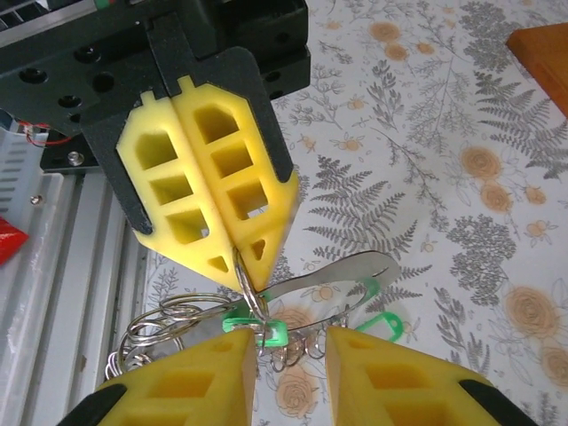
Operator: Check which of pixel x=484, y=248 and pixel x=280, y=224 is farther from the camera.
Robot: pixel x=484, y=248
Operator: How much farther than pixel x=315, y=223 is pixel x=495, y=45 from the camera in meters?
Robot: 0.124
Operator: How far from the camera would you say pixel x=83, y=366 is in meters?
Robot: 0.253
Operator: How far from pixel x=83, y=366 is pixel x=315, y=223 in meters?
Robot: 0.212
